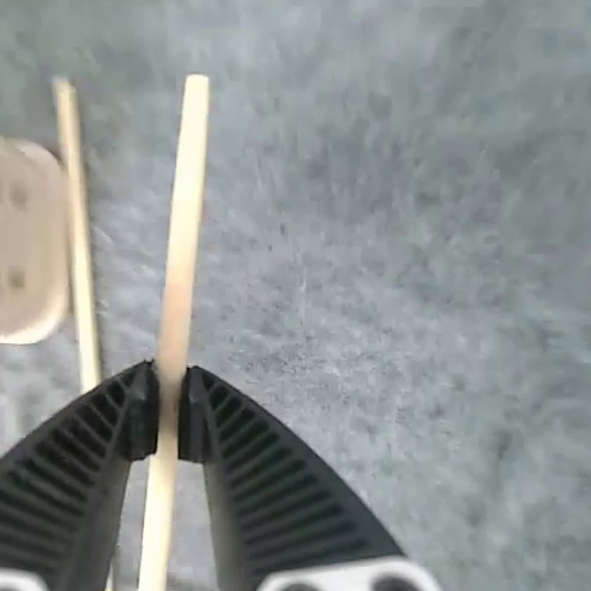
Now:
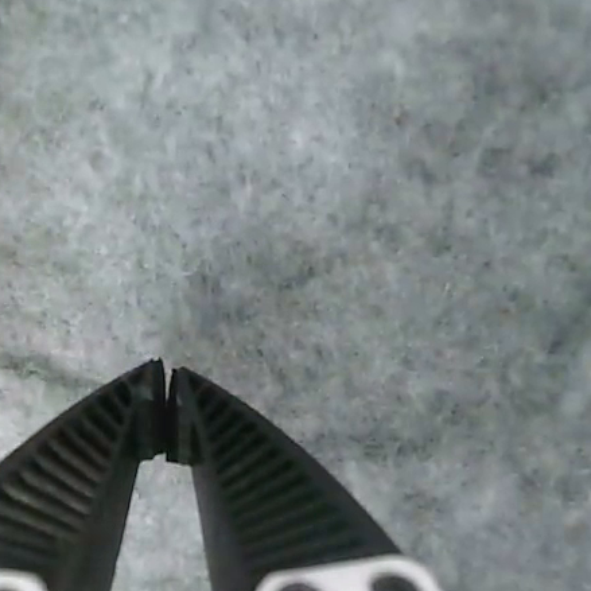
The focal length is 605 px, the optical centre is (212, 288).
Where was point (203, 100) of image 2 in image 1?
hidden
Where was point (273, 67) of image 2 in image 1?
[265, 384]
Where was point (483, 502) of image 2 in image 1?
out of view
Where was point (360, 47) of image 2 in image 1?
[311, 365]
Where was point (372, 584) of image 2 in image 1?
on the gripper
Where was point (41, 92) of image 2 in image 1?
hidden
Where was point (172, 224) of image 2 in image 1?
hidden
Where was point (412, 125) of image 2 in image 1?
[353, 402]
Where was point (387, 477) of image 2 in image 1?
out of view
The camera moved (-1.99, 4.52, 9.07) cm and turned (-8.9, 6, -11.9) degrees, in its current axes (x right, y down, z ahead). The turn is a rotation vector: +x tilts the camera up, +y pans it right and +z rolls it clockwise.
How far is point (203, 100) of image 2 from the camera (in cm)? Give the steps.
Same point in image 1: hidden, so can't triangulate
Depth by eye ≈ 12.3 cm
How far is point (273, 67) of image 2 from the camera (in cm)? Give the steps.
Same point in image 1: (265, 384)
Lens distortion: small
Without the rotation = (265, 384) rotated by (8.9, -6, 11.9) degrees = (191, 292)
Parallax in y = 292 - 67 = 225 px
Pixels from centre = 292 - 288 = 4 px
Depth = (focal length × move down - pixels from centre × move ahead) / parallax = (605 × 4.52 - 4 × 9.07) / 225 = (2734.6 - 36.28) / 225 = 2698.32 / 225 = 12.0 cm
